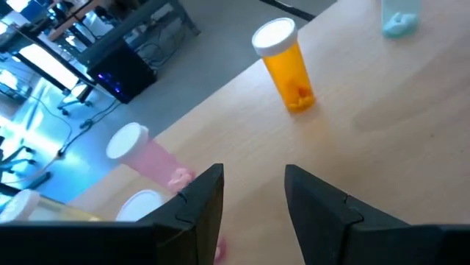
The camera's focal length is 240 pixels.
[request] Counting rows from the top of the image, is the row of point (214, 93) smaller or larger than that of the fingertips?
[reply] smaller
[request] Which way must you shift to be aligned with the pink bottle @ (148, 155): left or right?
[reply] left
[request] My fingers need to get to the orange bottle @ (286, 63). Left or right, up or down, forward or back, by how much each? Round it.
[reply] right 0.02 m, up 0.05 m and forward 0.06 m
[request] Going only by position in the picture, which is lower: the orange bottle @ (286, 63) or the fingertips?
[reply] the fingertips
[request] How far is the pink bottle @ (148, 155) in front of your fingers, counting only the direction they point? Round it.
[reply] around 0.04 m
